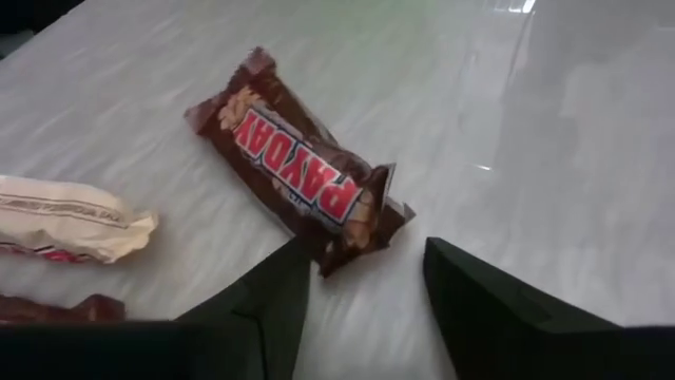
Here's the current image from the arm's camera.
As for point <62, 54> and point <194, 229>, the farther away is point <62, 54>.
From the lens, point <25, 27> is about 20.4 centimeters away.
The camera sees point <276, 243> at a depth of 11.4 centimeters.
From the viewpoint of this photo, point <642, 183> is 11.5 centimeters away.
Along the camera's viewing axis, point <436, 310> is 9.7 centimeters out.
